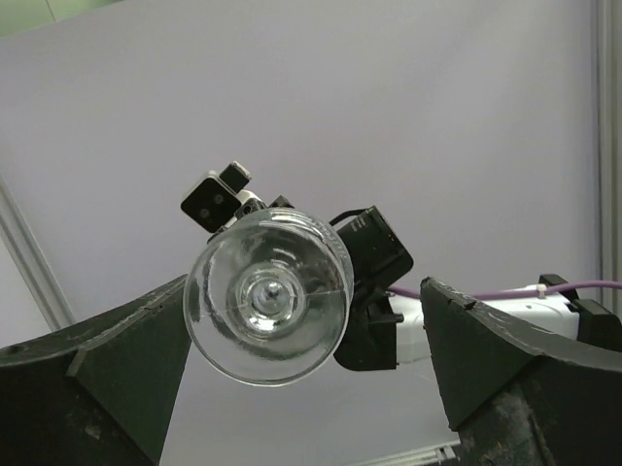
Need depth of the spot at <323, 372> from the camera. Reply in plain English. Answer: Looking through the camera, the spot at <323, 372> is about 780 mm away.
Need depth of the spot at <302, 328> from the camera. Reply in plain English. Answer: Looking through the camera, the spot at <302, 328> is about 125 mm away.
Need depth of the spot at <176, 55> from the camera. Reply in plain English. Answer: Looking through the camera, the spot at <176, 55> is about 599 mm away.
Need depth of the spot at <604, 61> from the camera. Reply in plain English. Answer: Looking through the camera, the spot at <604, 61> is about 599 mm away.
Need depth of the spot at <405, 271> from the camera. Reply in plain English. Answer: Looking through the camera, the spot at <405, 271> is about 386 mm away.
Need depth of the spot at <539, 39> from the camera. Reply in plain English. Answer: Looking through the camera, the spot at <539, 39> is about 602 mm away.
